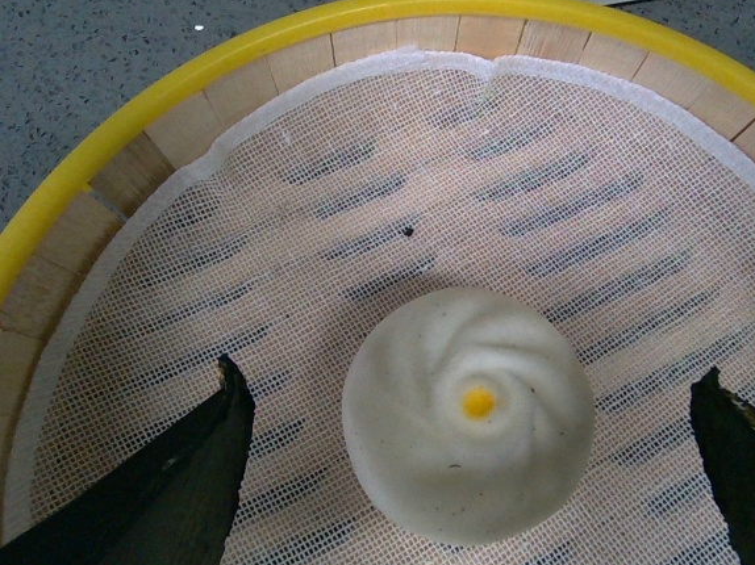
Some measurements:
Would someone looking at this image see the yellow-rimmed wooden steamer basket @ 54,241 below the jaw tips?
no

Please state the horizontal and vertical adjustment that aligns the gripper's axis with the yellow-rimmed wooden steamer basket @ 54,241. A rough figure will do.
0.09 metres to the left, 0.02 metres up

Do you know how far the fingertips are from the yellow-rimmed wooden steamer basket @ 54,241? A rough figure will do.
0.09 metres

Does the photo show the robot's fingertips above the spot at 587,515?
yes

